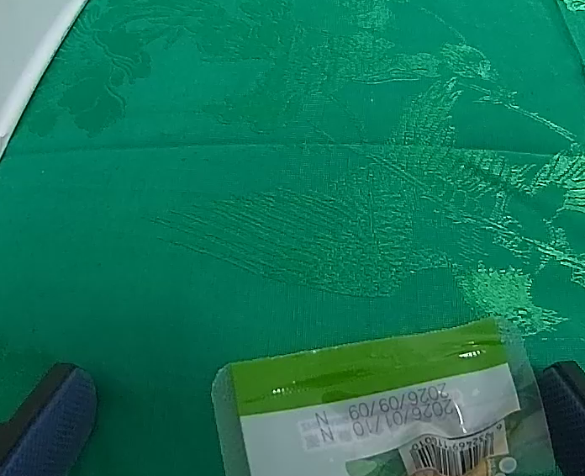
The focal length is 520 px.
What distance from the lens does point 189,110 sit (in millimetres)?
166

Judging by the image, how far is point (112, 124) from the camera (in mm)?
164

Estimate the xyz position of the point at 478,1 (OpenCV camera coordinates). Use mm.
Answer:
(82, -104, 202)

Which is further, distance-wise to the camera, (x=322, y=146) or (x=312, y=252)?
(x=322, y=146)

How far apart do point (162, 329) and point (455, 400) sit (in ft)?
0.233

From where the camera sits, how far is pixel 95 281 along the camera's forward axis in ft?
0.431

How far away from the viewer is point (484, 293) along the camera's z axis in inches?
4.93

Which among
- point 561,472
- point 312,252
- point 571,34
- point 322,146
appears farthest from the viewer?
point 571,34

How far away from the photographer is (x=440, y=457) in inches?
4.02

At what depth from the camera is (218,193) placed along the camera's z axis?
146 mm

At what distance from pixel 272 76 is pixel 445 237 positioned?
8.4 centimetres

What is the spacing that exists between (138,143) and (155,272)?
0.160 feet

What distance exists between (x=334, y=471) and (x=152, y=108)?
0.416ft

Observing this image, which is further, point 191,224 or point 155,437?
point 191,224

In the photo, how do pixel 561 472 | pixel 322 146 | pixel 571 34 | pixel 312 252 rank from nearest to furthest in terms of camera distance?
pixel 561 472
pixel 312 252
pixel 322 146
pixel 571 34

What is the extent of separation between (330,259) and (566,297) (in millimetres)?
64

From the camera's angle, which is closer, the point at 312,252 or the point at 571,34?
the point at 312,252

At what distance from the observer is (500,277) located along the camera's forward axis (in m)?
0.127

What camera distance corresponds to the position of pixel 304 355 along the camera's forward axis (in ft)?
0.386

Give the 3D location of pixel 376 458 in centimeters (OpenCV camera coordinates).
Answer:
(1.8, 4.7, 10.3)

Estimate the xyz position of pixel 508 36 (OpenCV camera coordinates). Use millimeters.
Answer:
(87, -81, 187)

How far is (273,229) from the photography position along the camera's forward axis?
139 mm

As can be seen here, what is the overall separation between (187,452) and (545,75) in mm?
174
